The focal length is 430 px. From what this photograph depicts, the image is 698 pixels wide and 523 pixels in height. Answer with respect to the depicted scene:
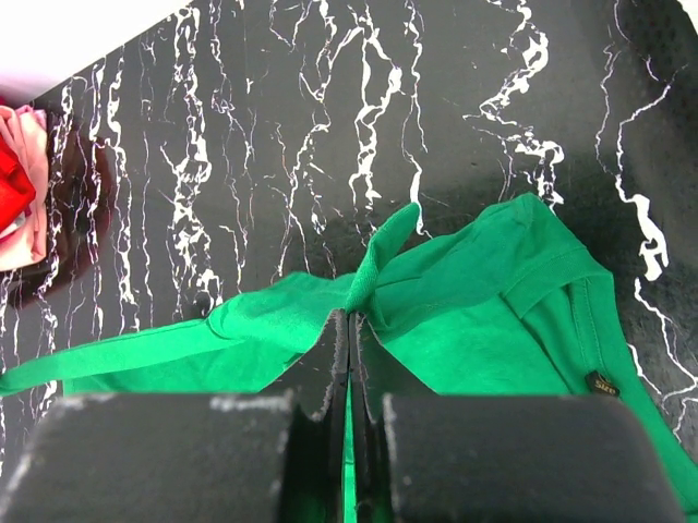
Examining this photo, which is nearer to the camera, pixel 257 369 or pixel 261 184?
pixel 257 369

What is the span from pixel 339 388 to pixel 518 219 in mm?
229

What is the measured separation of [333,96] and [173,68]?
0.228 m

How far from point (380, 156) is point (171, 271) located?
0.257m

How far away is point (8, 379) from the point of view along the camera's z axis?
44.7 centimetres

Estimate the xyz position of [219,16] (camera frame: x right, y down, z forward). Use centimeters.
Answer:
(-14.3, -26.6, 45.1)

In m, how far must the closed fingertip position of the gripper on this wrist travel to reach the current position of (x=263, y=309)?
0.172

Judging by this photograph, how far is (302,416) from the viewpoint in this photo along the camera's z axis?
0.133ft

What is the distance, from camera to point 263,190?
40.1 cm

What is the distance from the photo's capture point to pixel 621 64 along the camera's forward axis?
269mm

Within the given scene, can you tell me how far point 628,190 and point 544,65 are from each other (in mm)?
103

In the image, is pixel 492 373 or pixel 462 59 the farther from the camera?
pixel 462 59

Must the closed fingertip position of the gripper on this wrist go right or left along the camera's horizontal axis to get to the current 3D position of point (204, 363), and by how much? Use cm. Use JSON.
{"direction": "left", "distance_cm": 12.7}

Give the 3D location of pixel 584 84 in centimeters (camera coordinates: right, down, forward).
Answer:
(15.2, -12.0, 27.9)

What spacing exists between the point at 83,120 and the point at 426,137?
484mm

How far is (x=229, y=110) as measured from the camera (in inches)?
16.99

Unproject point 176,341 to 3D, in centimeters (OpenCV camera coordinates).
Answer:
(-15.1, 6.4, 36.3)

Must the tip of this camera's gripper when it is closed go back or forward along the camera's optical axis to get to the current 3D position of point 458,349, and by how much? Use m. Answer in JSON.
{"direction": "forward", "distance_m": 0.144}

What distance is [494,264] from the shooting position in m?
0.276

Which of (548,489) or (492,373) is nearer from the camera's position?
(548,489)

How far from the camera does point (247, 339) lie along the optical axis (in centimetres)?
33.9

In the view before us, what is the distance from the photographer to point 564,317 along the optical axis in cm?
26.5

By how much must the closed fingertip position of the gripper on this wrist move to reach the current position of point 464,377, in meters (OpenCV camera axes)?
(0.077, 0.056, 0.139)

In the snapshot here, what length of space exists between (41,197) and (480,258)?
600 mm

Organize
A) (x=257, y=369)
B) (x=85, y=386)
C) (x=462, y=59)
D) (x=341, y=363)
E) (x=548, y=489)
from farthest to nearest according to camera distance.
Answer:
(x=85, y=386) → (x=257, y=369) → (x=462, y=59) → (x=341, y=363) → (x=548, y=489)

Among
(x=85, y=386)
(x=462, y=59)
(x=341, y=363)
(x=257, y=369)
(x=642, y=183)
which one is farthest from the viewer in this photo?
(x=85, y=386)

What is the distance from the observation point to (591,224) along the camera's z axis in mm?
269
